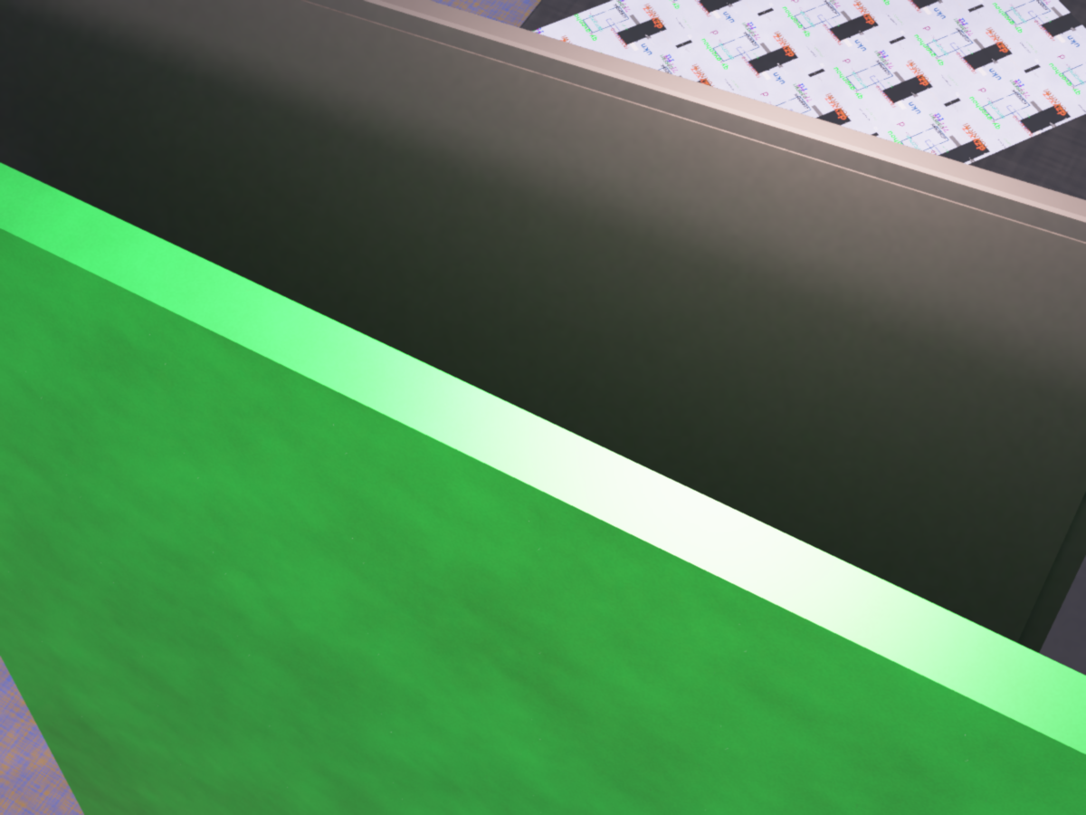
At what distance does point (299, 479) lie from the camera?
1.902ft

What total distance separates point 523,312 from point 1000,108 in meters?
0.517

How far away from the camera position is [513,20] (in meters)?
2.362

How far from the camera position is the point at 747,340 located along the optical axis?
2.114 feet

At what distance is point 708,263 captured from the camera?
62.0 cm

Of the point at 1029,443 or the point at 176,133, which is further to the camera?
the point at 176,133

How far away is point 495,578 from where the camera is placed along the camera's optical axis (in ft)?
1.838

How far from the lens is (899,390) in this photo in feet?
2.076

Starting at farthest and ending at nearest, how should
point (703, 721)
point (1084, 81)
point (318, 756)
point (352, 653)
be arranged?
1. point (1084, 81)
2. point (318, 756)
3. point (352, 653)
4. point (703, 721)

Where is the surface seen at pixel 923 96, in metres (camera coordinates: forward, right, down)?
(1.108, 0.223, -0.182)

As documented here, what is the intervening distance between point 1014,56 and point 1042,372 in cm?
57.9

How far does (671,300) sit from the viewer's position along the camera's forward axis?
2.114 feet

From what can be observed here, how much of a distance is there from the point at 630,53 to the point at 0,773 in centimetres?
104.4

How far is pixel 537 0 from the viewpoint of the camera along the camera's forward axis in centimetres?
238.1

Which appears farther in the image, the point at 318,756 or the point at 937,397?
the point at 318,756

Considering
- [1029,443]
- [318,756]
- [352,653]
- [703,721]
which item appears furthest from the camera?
[318,756]

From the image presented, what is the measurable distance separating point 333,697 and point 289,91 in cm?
22.8

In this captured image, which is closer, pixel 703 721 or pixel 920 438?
pixel 703 721

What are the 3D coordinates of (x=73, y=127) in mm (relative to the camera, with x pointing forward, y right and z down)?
(710, -176, -105)

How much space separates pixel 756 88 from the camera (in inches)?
43.76

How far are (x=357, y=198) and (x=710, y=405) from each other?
147mm

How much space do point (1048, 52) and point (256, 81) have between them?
25.05 inches

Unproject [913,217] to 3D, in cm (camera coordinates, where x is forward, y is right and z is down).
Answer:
(56.4, 11.0, -5.6)
